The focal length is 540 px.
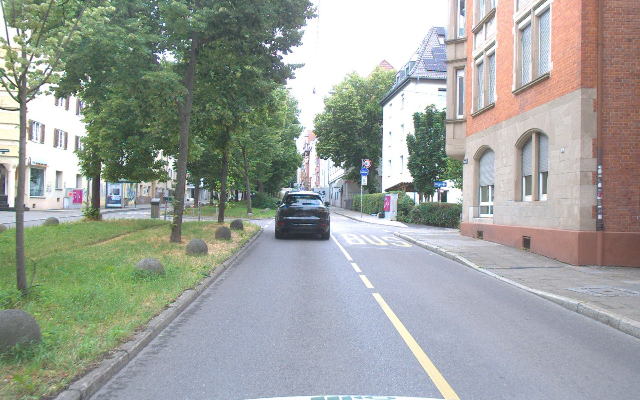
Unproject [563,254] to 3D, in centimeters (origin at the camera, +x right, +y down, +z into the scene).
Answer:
(606, 140, 1372)

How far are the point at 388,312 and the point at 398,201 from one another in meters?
30.3

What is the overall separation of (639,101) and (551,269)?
180 inches

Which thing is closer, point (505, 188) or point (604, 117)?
point (604, 117)

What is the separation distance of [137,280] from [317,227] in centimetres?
1020

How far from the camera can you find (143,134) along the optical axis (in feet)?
64.7

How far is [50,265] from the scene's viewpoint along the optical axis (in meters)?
9.31

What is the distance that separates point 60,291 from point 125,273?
1.67 meters

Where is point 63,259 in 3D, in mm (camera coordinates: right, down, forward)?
(-4853, 1103, 9974)

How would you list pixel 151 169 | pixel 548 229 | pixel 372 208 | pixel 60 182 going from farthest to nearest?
pixel 372 208 > pixel 60 182 > pixel 151 169 > pixel 548 229

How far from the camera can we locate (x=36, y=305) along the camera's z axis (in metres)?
5.88

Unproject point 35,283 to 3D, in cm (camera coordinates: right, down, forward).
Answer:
(-358, 103, 666)

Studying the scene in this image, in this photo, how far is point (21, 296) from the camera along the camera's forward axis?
20.6 feet

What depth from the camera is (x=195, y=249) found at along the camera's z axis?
1212cm

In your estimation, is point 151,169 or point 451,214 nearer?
point 151,169

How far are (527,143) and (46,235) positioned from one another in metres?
14.2

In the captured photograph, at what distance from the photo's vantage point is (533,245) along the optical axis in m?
15.5

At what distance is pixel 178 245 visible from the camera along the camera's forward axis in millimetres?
13269

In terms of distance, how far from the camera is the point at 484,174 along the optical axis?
20558 millimetres

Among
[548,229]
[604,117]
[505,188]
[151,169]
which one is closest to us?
[604,117]

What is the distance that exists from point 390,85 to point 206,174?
29.0m

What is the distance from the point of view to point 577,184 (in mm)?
13262

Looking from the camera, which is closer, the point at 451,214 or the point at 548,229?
the point at 548,229
